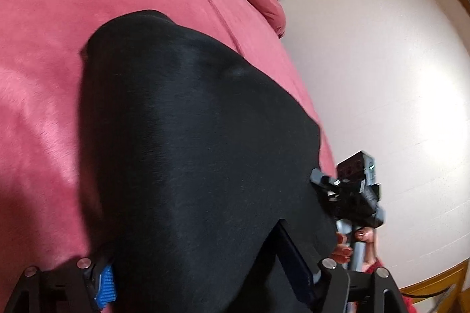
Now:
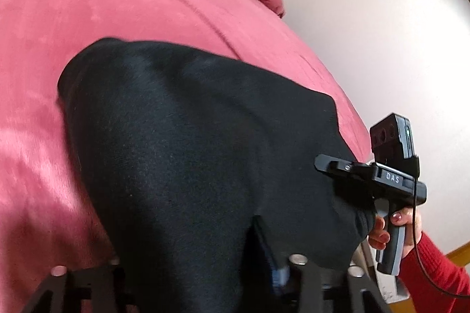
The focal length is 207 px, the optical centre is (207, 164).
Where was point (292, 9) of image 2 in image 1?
[291, 33]
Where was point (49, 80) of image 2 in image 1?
[73, 31]
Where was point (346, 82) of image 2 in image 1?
[323, 113]
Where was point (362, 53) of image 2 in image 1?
[346, 90]
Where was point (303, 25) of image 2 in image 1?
[297, 51]
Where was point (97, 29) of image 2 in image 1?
out of view
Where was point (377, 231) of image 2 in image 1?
moved
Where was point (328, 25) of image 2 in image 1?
[321, 57]
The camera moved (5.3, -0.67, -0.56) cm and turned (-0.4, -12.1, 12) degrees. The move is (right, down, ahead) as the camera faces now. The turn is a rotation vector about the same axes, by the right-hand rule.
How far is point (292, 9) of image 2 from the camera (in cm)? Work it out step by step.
Same point in image 1: (291, 33)
Lens distortion: too large to triangulate
Depth ≈ 157.7 cm
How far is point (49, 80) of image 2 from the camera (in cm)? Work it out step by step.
Same point in image 1: (73, 31)
Lens distortion: too large to triangulate
Depth ≈ 15.6 cm
